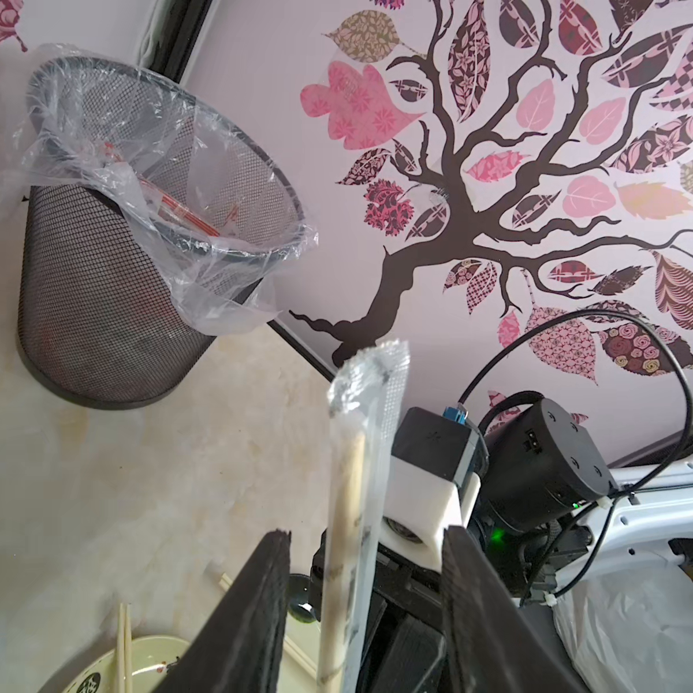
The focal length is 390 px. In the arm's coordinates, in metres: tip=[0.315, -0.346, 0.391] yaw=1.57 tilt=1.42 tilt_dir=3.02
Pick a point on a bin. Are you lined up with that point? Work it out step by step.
Bin: at (92, 323)
Going straight down, the gripper lands: below the image
Offset right in the image ~ -0.130 m
Offset up in the image ~ 0.245 m
Image right, in the arm's axes = (cos(yaw), sin(yaw)) = (cos(1.57), sin(1.57)) = (0.001, 1.000)
Image up, in the arm's axes = (-sin(yaw), cos(yaw)) = (-1.000, 0.001)
Move = offset right * image right + offset up * image up = -0.130 * (0.001, 1.000) + 0.245 * (-1.000, 0.001) = (-0.245, -0.130) m
Goal = tip + move = (0.315, -0.346) + (-0.245, -0.130) = (0.070, -0.476) m
Distance to move = sqrt((-0.245)**2 + (-0.130)**2) = 0.277 m
Lined up (within 0.02 m)? 0.277 >= 0.02, so no
